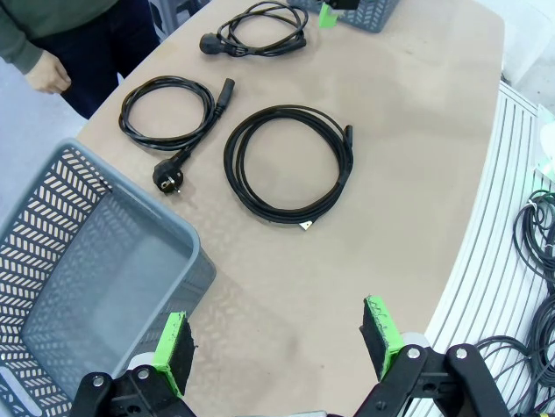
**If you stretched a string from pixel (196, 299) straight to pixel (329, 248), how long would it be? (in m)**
0.170 m

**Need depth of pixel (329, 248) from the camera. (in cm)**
38.2 cm

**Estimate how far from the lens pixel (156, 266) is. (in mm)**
375 mm

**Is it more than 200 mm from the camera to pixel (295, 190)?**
yes

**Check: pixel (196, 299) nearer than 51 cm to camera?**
yes

